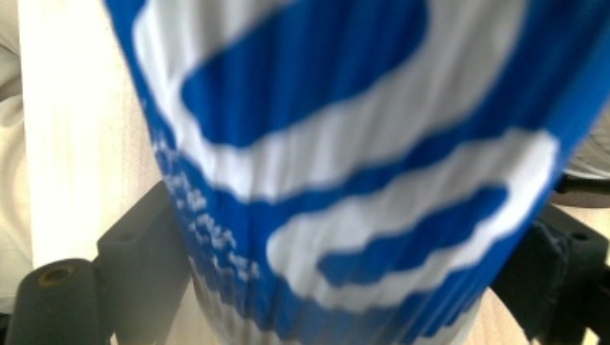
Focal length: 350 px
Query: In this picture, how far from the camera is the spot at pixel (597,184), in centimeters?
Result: 13.9 centimeters
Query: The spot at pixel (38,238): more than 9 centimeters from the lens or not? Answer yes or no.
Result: Yes
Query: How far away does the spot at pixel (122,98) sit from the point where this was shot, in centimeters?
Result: 17.0 centimeters
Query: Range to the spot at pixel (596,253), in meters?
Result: 0.061 meters
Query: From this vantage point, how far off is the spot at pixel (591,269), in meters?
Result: 0.063 meters
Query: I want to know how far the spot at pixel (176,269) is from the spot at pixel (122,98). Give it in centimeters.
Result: 12.4 centimeters
